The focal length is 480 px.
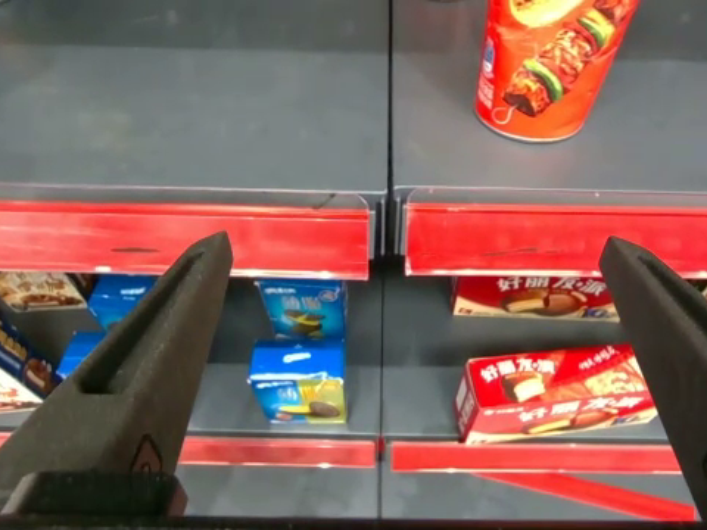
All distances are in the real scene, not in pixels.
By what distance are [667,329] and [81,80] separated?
362 mm

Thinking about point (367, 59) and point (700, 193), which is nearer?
point (700, 193)

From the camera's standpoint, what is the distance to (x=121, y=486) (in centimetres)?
6.4

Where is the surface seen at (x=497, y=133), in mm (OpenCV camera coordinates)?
(83, -76, 270)

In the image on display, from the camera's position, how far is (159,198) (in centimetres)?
26.2

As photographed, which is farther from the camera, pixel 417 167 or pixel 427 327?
pixel 427 327

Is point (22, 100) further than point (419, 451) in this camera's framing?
No

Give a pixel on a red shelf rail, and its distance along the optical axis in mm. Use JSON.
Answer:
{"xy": [152, 234], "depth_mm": 262}

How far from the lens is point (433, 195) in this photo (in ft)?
0.812

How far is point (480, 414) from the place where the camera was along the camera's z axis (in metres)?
0.480

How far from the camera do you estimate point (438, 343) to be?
0.631m

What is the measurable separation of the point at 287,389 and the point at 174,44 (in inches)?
12.96

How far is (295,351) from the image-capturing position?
19.74 inches

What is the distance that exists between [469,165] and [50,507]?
0.769 ft

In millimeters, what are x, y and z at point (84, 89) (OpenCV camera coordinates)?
(-172, -113, 319)

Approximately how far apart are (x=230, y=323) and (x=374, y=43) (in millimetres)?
437

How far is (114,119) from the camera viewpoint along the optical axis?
29.8cm

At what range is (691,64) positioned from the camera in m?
0.305
